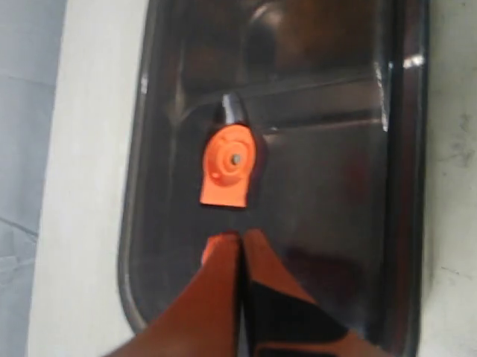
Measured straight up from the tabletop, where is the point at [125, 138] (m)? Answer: 0.000 meters.
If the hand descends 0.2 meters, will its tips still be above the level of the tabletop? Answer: Nope.
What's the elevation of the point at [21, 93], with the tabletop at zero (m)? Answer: 0.018 meters.
